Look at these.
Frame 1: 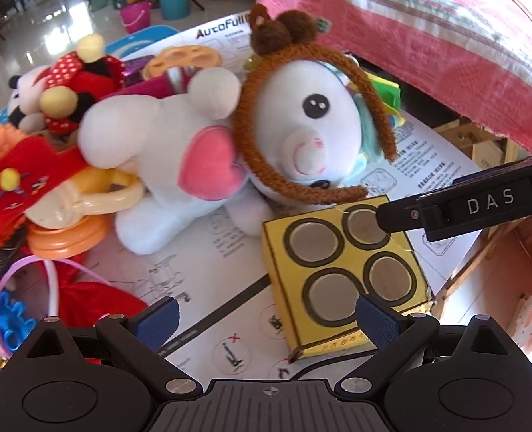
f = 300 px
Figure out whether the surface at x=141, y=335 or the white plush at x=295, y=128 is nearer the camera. The surface at x=141, y=335
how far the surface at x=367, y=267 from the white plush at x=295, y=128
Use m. Approximately 0.110 m
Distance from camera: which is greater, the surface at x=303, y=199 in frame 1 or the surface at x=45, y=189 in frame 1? The surface at x=303, y=199 in frame 1
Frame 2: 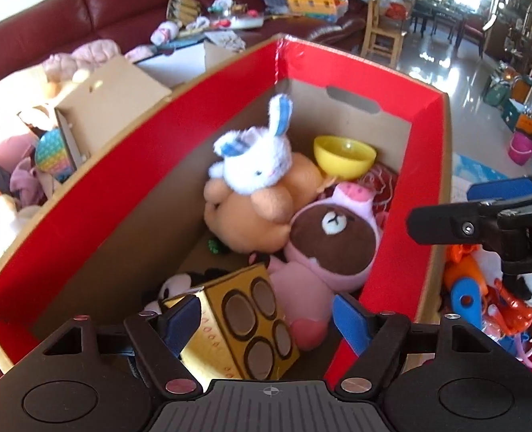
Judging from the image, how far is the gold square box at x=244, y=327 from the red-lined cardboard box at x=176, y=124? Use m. Approximately 0.199 m
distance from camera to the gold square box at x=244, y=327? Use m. Approximately 0.215 m
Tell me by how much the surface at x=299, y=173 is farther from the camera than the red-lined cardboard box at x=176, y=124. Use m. Approximately 0.116 m
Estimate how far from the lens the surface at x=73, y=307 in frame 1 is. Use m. Approximately 0.203 m
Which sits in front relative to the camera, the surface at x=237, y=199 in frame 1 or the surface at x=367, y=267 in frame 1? The surface at x=367, y=267 in frame 1
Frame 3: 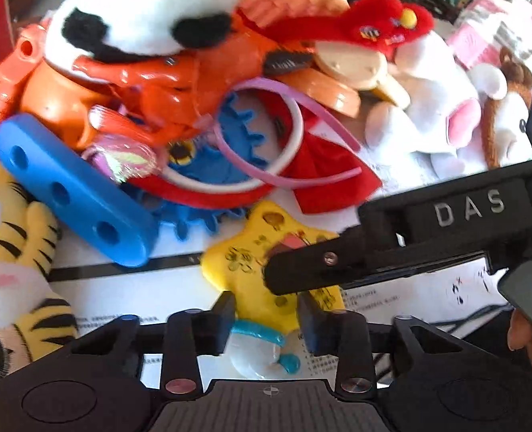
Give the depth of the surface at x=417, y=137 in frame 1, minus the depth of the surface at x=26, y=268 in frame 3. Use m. 0.259 m
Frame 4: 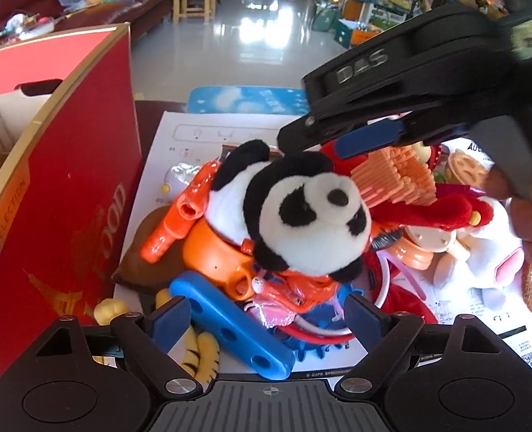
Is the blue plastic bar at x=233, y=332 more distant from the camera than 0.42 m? No
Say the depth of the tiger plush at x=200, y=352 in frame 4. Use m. Approximately 0.232 m
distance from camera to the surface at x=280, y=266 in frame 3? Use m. Approximately 0.117 m
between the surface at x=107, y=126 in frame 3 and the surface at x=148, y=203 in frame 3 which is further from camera The surface at x=148, y=203 in frame 3
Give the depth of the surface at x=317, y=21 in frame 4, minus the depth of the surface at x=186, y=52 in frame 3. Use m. 2.113 m
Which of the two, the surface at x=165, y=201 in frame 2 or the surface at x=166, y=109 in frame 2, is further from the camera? The surface at x=165, y=201 in frame 2
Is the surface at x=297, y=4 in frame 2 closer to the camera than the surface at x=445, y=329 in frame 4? No
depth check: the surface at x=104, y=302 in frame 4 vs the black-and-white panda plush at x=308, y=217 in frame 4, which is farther The surface at x=104, y=302 in frame 4
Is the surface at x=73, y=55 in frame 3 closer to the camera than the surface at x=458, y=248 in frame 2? Yes
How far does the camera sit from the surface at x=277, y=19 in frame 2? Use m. Approximately 1.540 m
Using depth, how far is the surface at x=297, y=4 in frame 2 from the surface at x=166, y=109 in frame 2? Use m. Approximately 2.005 m
